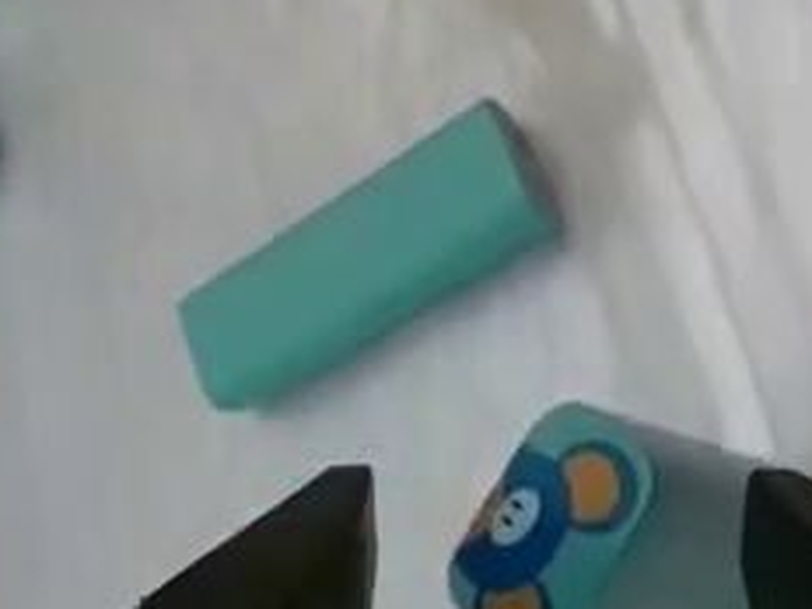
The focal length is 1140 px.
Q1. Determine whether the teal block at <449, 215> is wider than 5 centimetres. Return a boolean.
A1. False

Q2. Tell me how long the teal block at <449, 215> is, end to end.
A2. About 7.3 centimetres.

